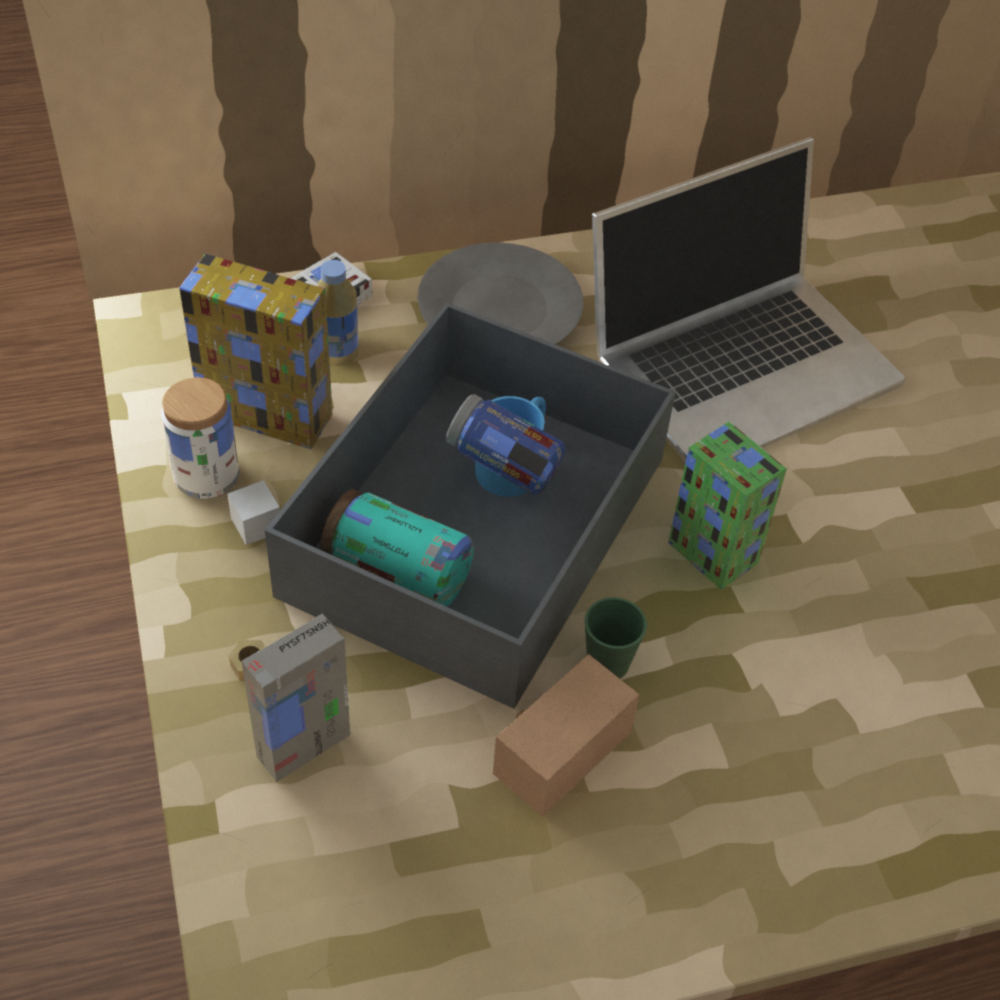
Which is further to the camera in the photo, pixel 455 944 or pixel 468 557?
pixel 468 557

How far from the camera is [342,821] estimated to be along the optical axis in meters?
1.473

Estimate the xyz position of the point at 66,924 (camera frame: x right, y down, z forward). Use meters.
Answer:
(-0.601, 0.589, 2.055)

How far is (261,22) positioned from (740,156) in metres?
0.747

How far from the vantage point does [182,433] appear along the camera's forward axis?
1.637 metres

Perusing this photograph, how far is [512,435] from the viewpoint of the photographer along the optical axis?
161.0 cm

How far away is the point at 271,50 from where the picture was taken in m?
1.837

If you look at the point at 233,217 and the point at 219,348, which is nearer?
the point at 219,348

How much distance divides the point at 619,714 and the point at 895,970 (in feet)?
2.798

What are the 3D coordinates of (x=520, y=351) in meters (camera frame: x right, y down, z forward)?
(0.025, -0.178, 1.773)

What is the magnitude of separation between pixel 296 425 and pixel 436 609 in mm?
370

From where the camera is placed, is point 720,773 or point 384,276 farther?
point 384,276

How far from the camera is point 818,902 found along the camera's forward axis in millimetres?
1442

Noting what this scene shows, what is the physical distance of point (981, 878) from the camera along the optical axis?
1.466 m

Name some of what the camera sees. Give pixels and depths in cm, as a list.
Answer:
- jar (200, 437): 163.9 cm

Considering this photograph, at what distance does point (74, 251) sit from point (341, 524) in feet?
5.163

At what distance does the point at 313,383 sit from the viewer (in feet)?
5.633

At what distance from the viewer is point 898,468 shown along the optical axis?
1807 mm
